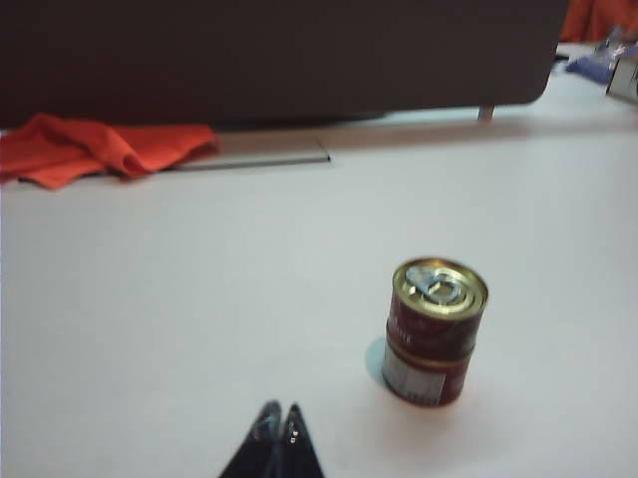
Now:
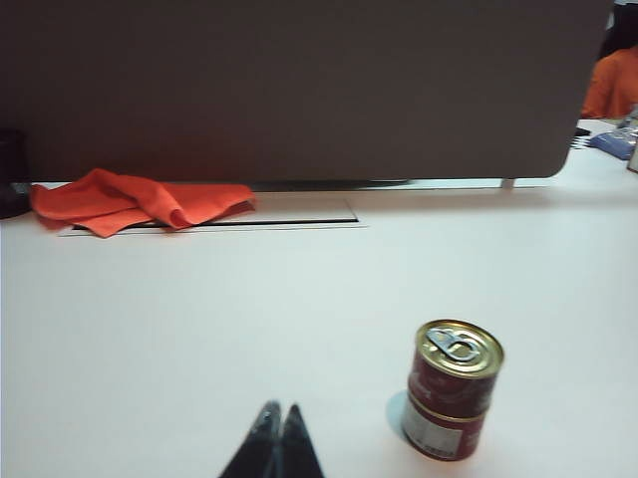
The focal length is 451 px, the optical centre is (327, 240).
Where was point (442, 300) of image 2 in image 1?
[421, 238]
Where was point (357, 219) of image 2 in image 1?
[329, 158]
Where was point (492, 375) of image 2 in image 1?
[476, 316]
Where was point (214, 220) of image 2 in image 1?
[174, 166]
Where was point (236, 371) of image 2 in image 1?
[203, 327]
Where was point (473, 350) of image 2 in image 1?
[454, 290]
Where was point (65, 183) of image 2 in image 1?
[6, 132]
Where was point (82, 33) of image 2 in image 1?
out of view
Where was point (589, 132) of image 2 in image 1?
[568, 57]
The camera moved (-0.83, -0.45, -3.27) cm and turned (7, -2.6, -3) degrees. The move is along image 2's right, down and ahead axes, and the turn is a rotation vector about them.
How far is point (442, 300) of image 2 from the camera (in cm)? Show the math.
Match in image 1: (421, 238)
Lens distortion: small
Without the rotation = (421, 238) rotated by (-7, 2.6, 3) degrees = (442, 299)
Parallax in y = 299 - 300 = -1 px, too small to triangulate
Estimated depth ≈ 47.1 cm
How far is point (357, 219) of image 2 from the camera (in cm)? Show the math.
Match in image 1: (329, 158)
Lens distortion: small
Without the rotation = (329, 158) rotated by (-7, 2.6, 3) degrees = (352, 215)
Parallax in x = 352 - 357 = -5 px, too small to triangulate
Estimated depth ≈ 65.7 cm
